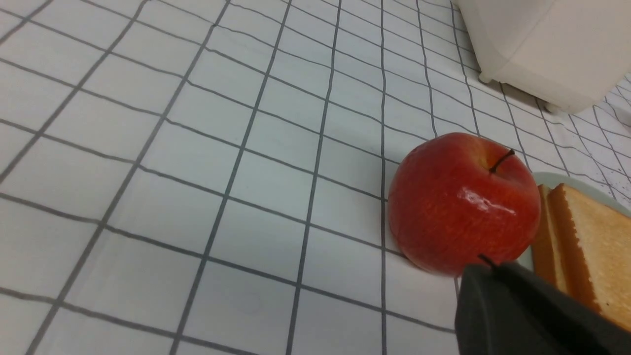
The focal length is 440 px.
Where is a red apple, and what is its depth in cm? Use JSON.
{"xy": [463, 202], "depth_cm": 21.4}
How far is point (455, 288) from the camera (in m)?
0.26
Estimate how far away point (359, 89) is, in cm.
35.4
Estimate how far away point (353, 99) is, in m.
0.34
